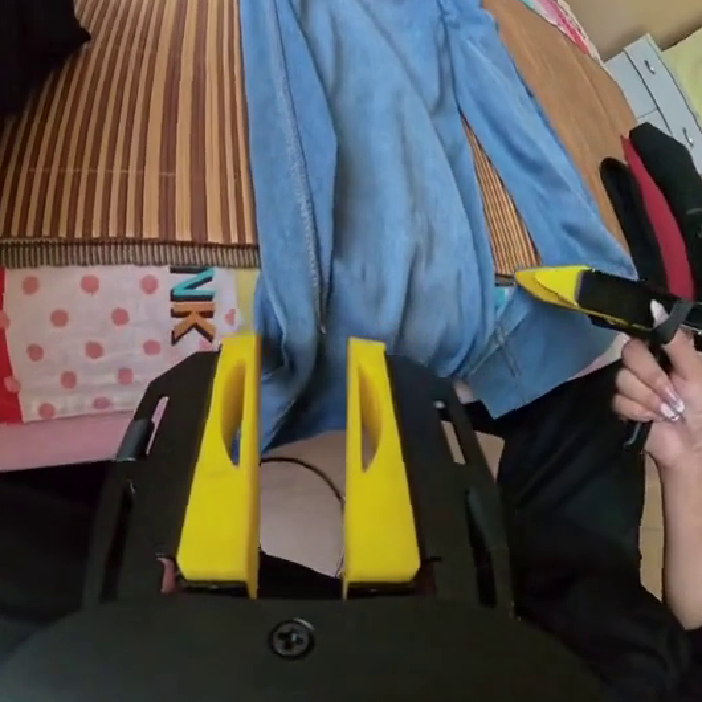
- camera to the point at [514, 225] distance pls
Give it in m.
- 0.395 m
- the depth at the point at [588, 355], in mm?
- 489 mm
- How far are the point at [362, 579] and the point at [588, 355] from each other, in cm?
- 55.0 cm
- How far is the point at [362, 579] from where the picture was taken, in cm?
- 6.2 cm
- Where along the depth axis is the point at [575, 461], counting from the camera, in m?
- 0.486 m
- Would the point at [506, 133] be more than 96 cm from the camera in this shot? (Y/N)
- N
